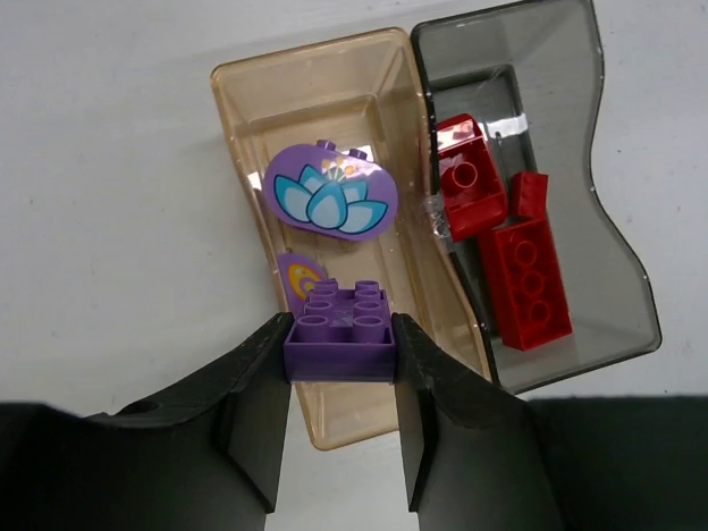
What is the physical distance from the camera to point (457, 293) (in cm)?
19.3

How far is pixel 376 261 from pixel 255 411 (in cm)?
15.8

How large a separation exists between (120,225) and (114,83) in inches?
2.85

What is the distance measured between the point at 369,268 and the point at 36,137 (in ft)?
0.599

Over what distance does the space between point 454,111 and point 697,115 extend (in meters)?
0.148

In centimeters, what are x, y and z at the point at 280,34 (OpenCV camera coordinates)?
(-3.8, -12.1, 23.5)

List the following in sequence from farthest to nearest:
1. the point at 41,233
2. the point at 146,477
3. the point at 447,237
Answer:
the point at 41,233 → the point at 447,237 → the point at 146,477

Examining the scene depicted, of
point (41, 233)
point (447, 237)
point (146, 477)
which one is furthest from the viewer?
point (41, 233)

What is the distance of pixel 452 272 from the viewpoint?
0.197 m

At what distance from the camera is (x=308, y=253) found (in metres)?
0.239

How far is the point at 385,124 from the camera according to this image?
240 mm

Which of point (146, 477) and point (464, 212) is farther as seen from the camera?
point (464, 212)

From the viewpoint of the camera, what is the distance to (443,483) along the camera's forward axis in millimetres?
63

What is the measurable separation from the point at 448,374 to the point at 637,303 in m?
0.152

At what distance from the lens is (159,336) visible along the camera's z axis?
23.5cm

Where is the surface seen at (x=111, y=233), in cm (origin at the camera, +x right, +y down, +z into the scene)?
(-12.6, -1.7, 23.1)

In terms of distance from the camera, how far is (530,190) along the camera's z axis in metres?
0.237

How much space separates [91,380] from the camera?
233 mm

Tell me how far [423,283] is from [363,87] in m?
0.107

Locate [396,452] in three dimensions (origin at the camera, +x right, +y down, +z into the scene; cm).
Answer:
(2.4, 10.6, 25.0)

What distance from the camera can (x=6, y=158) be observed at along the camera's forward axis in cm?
22.5

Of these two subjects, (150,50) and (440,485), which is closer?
(440,485)

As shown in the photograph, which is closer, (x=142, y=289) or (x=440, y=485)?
(x=440, y=485)
